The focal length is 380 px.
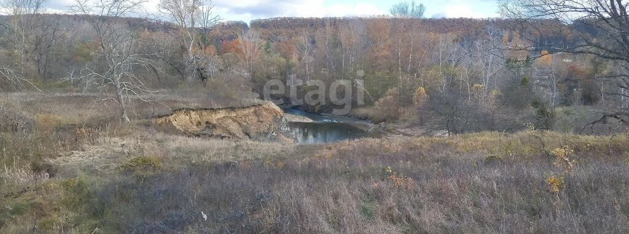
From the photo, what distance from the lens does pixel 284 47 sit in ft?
209

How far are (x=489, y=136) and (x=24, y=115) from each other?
17.1 metres

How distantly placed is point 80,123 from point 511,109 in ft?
90.1

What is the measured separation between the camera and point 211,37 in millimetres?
46344

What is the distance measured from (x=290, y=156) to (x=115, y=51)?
8.83 metres

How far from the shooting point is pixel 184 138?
1627 cm

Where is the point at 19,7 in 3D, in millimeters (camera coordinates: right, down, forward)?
(-21472, -7999, 27547)

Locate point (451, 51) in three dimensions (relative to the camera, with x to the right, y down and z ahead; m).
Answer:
(13.70, -6.50, 37.78)

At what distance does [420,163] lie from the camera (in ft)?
29.3

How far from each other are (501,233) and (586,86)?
42191 mm

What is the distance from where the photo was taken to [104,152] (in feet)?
40.0

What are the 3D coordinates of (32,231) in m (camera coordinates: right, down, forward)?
(-3.53, 1.44, 4.73)

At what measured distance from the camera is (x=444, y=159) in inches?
374

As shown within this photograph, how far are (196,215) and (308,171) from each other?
3.74 metres

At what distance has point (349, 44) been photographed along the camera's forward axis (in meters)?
51.5

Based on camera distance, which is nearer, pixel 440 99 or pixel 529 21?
pixel 529 21

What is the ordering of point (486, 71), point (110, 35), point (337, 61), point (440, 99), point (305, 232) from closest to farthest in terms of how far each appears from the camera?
point (305, 232), point (110, 35), point (440, 99), point (486, 71), point (337, 61)

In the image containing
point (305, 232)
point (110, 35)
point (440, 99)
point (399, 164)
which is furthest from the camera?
point (440, 99)

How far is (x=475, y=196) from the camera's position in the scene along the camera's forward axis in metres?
4.68

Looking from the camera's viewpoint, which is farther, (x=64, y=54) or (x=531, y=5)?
(x=64, y=54)

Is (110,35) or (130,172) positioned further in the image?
(110,35)

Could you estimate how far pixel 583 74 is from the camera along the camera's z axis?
34000 millimetres

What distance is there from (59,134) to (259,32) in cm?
5204
